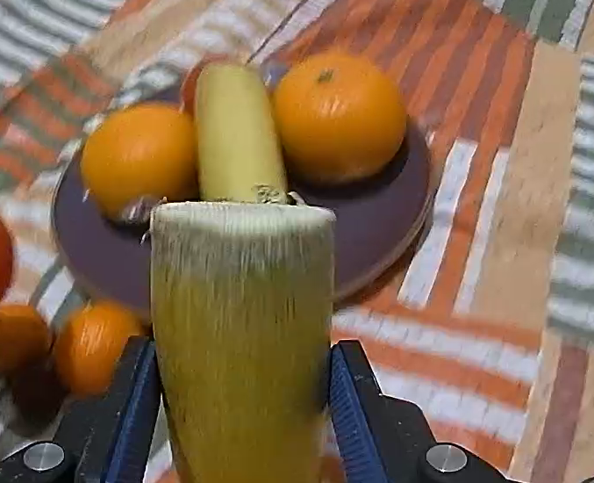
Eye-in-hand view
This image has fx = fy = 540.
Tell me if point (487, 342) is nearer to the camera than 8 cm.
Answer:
nope
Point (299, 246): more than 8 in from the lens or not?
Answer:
nope
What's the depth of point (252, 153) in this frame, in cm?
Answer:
22.1 cm.
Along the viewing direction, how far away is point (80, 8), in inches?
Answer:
Looks like 17.1 in.
